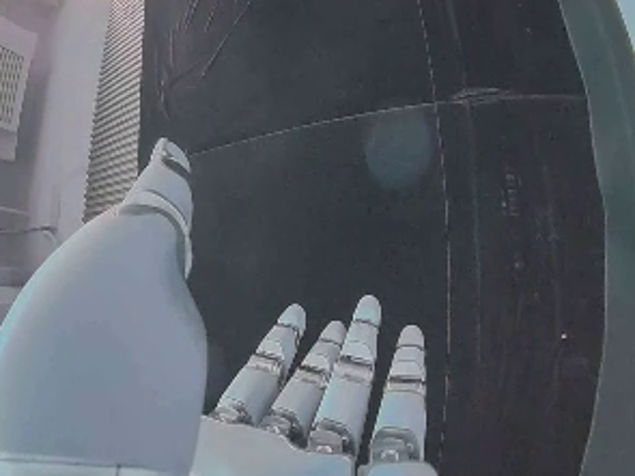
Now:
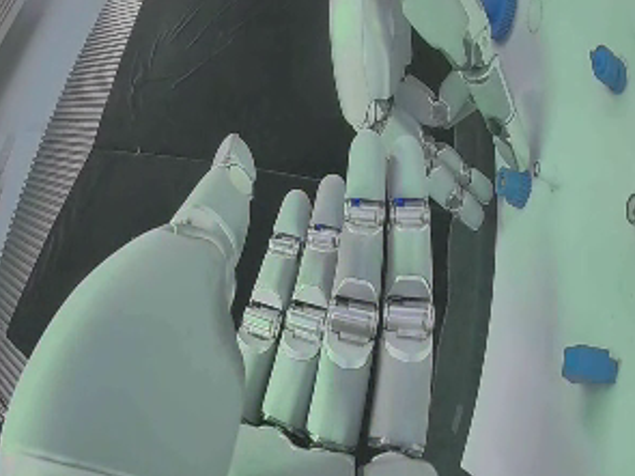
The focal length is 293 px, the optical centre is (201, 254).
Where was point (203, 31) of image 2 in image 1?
[217, 3]
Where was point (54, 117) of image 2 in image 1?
[93, 155]
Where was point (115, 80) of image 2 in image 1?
[141, 94]
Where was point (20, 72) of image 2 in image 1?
[47, 126]
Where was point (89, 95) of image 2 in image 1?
[120, 120]
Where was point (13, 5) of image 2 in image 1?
[21, 68]
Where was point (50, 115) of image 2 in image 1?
[88, 155]
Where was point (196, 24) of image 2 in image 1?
[208, 0]
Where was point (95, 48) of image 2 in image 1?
[112, 71]
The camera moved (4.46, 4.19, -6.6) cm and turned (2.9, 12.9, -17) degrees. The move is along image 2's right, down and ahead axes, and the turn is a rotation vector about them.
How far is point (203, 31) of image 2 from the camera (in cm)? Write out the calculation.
Same point in image 1: (217, 3)
Lens distortion: too large to triangulate
Estimated depth ~ 104.8 cm
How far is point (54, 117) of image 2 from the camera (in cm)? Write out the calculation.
Same point in image 1: (93, 155)
Lens distortion: too large to triangulate
Estimated depth ~ 151.1 cm
